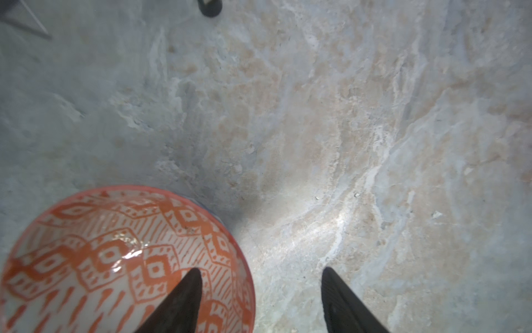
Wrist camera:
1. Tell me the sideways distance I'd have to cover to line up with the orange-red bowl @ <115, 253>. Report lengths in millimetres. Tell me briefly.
That's 99 millimeters left.
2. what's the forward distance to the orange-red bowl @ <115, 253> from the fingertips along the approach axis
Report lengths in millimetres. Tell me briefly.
It's 30 millimeters.
